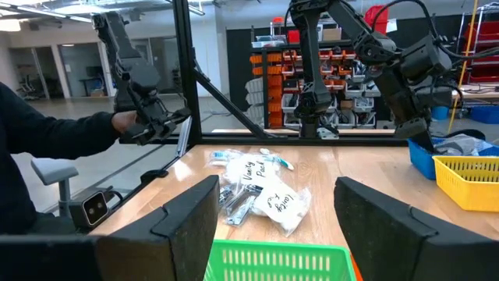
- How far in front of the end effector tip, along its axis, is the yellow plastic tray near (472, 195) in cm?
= 23.2
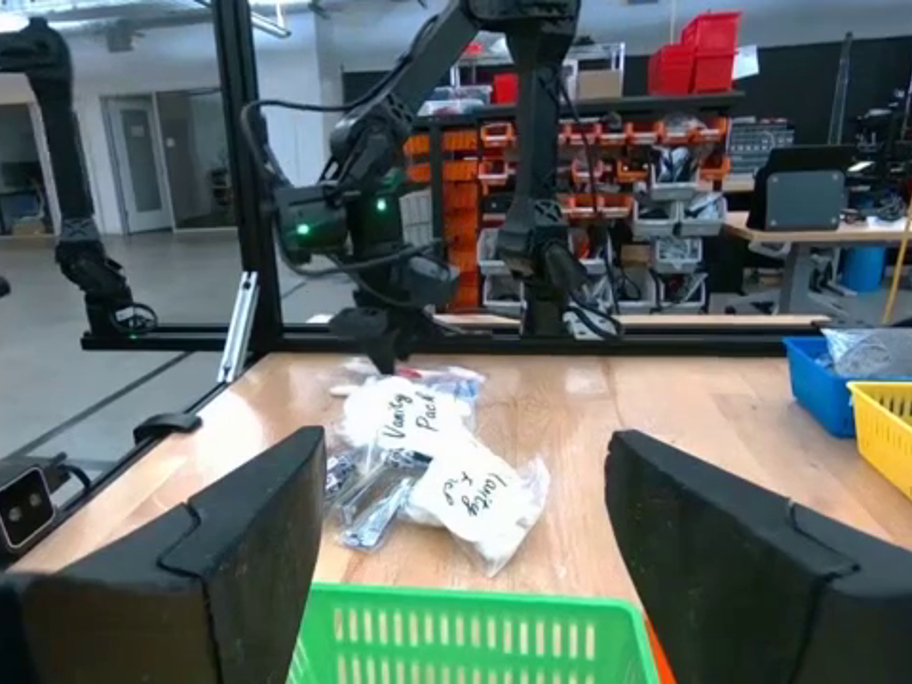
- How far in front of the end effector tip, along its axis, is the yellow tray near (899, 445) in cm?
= 26.3
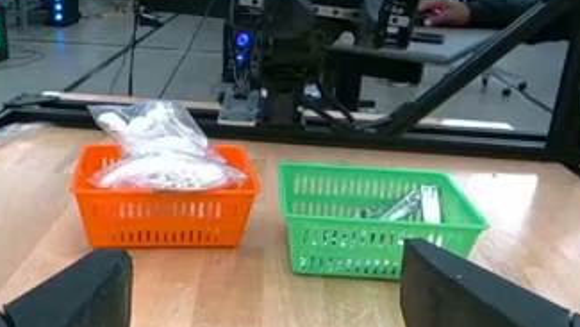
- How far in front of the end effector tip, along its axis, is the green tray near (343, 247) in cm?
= 29.6
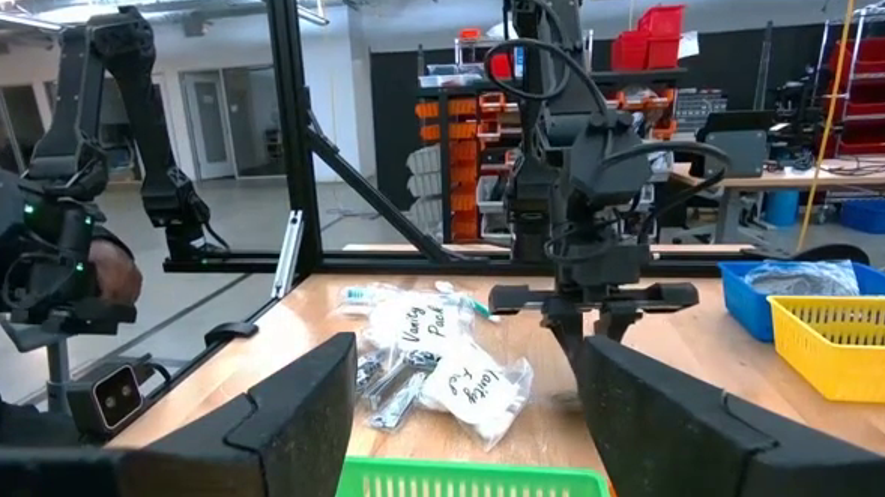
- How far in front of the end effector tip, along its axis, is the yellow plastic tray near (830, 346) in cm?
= 23.8
